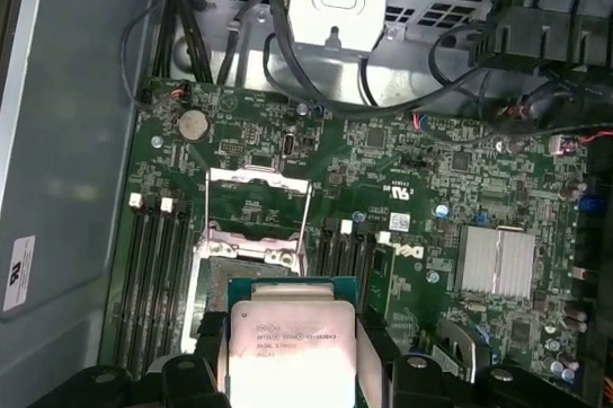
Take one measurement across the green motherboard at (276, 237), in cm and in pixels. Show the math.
Real size ≈ 30.0 cm
Edges: (118, 225), (571, 261)
Size in pixels = √((571 - 118)² + (261 - 225)²) = 454 px
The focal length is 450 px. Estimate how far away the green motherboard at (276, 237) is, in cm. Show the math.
Depth = focal length × real size / size in pixels = 450 × 30.0 / 454 = 29.7 cm
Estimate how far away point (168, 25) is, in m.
0.322
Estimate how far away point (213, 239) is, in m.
0.289
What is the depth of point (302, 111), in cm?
30.2
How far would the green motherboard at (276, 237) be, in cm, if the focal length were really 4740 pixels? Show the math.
Depth = focal length × real size / size in pixels = 4740 × 30.0 / 454 = 313.2 cm
